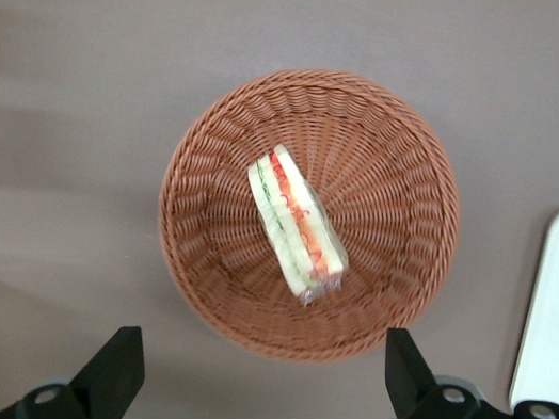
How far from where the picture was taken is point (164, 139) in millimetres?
450

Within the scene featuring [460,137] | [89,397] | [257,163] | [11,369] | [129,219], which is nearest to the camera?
[89,397]

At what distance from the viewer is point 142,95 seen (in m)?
0.443

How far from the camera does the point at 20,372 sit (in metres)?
0.504

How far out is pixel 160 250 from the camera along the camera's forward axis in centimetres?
47.2

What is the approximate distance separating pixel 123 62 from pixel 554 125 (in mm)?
465

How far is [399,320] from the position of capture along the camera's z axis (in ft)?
1.358

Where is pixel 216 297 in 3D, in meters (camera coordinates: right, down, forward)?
(-0.066, 0.093, 0.439)

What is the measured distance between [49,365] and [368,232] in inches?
15.89

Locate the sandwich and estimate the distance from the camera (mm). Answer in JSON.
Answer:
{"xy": [296, 224], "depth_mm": 359}

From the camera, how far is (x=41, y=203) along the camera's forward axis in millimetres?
468

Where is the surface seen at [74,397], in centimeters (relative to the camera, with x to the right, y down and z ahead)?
(-5.4, 5.0, 11.2)

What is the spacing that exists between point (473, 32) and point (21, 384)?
647 mm

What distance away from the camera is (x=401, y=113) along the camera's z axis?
0.378 m

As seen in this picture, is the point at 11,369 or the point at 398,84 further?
the point at 11,369

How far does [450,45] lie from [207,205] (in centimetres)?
30.7

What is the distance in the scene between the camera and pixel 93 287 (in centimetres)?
48.2

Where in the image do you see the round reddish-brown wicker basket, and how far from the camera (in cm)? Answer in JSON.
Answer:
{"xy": [200, 228], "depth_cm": 44.6}

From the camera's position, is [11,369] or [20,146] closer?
[20,146]
